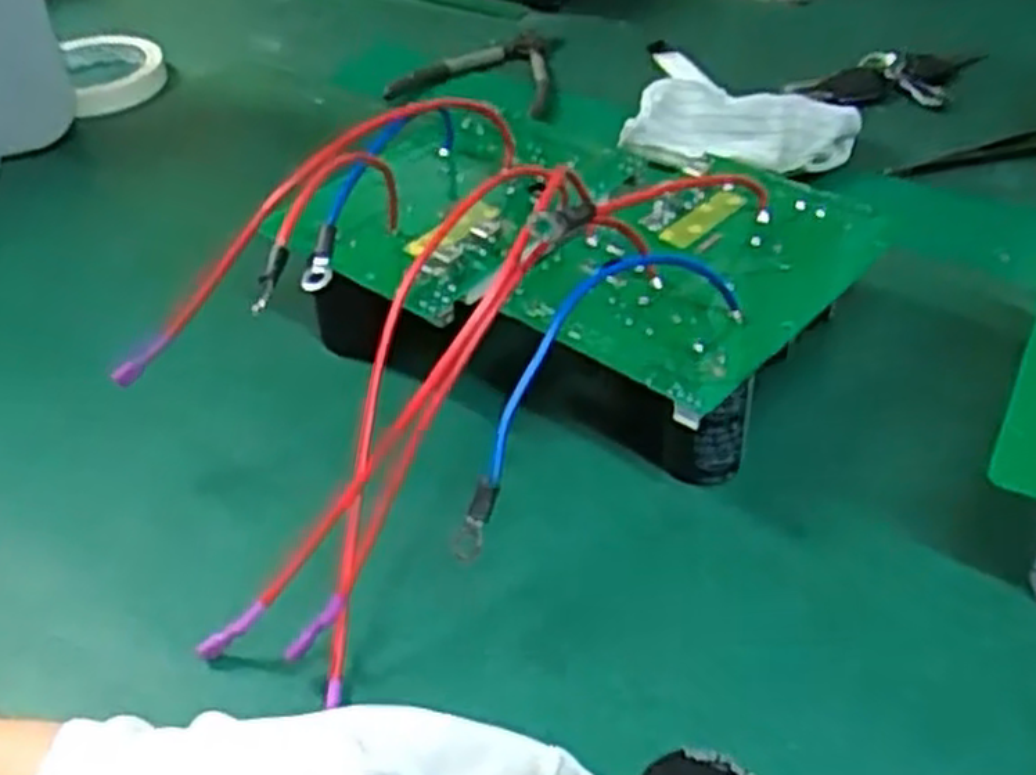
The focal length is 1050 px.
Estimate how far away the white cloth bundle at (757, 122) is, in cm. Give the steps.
Endpoints: (641, 93), (848, 160)
True size: about 12.8 cm
Size in the image = sqrt((848 - 641)^2 + (160 - 93)^2) = 218 px
Distance from the camera = focal length * true size / size in the image = 1050 * 12.8 / 218 = 61.7 cm
